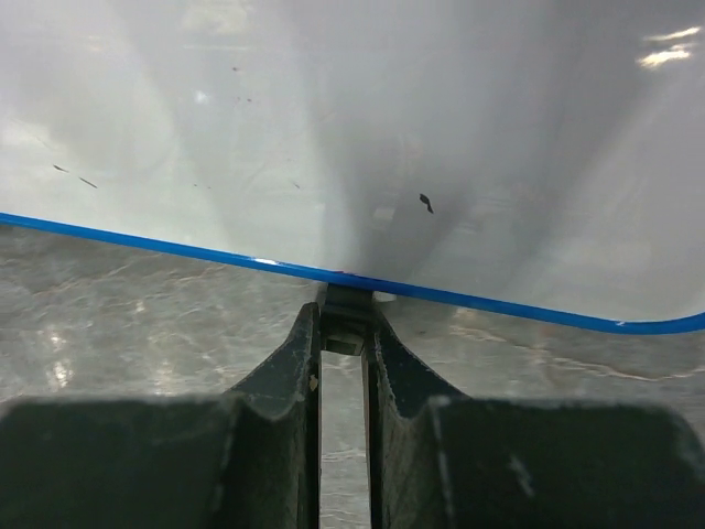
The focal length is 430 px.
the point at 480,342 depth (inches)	6
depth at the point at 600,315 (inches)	6
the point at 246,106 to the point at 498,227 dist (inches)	3
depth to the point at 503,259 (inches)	6
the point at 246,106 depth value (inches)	5
